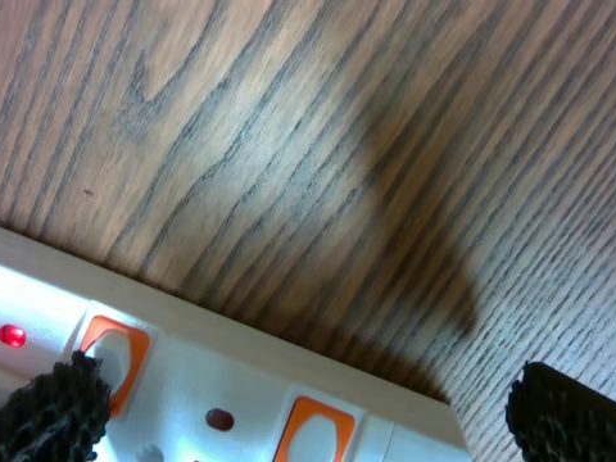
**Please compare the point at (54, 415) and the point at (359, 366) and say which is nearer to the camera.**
the point at (54, 415)

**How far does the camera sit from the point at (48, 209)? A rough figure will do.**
0.12 metres

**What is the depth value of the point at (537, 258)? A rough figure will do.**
0.11 metres

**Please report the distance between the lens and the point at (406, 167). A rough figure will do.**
0.11 metres

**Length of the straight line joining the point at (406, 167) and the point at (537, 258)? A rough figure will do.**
0.04 metres

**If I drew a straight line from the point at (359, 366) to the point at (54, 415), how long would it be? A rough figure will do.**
0.08 metres

